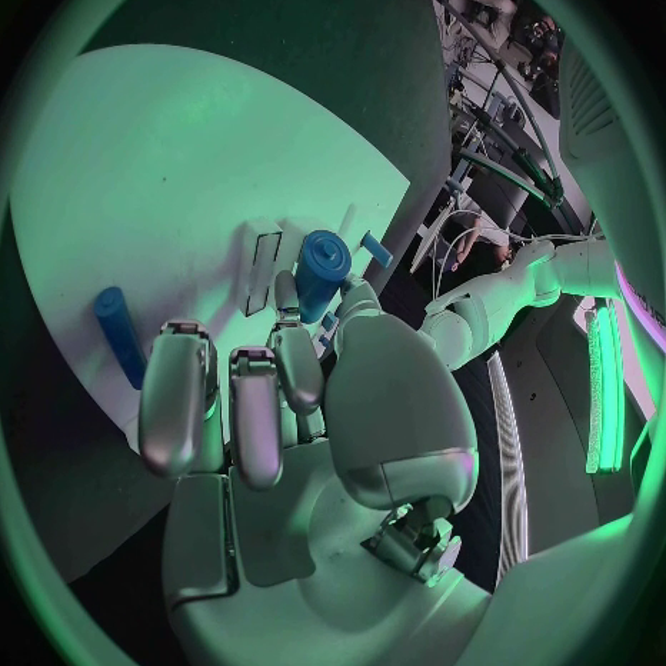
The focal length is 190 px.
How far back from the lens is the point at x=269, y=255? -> around 11.2 cm
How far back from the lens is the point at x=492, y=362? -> around 239.3 cm
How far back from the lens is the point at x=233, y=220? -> around 8.9 cm
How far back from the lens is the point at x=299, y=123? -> around 8.0 cm
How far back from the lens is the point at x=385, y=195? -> around 21.9 cm
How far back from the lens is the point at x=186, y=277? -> around 8.3 cm
